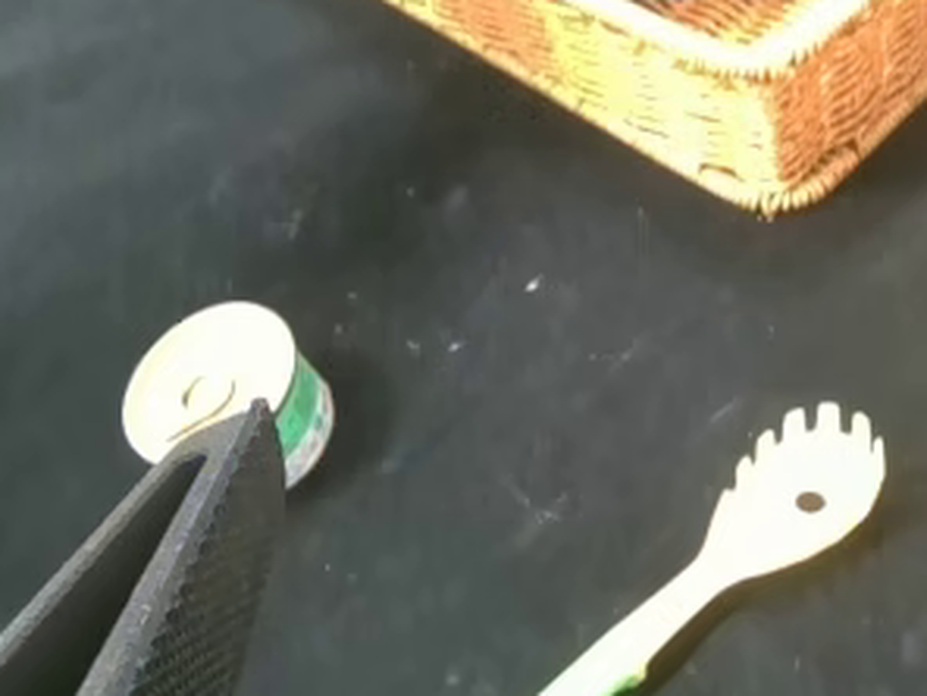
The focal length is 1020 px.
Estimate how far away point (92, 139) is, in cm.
49.4
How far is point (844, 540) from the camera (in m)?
0.300
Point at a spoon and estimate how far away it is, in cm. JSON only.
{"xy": [803, 496], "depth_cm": 30.7}
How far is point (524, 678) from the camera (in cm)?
30.6
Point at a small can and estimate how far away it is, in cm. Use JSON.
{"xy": [223, 362], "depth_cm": 35.5}
